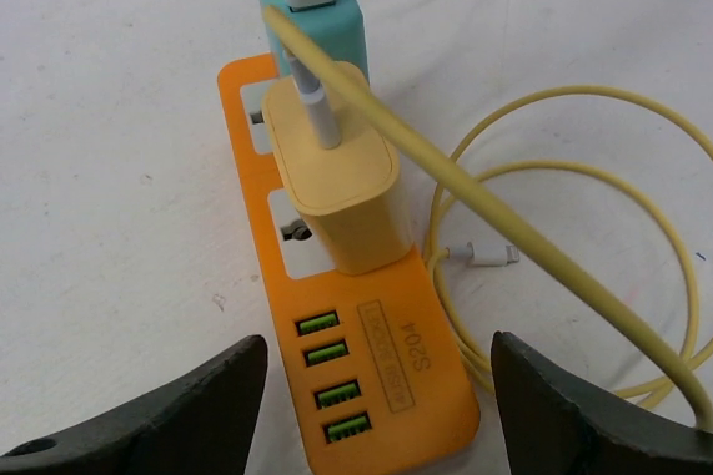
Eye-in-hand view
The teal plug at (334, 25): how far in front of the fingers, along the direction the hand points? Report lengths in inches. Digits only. 2.2
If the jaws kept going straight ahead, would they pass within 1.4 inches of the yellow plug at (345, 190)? no
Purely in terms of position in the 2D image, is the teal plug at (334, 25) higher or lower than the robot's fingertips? higher
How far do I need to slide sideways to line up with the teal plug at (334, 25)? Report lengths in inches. left 0.5
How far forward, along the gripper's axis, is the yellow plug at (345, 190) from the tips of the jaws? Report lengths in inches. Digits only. 0.3
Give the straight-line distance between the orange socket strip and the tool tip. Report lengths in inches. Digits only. 0.8
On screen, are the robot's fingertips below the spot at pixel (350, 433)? no
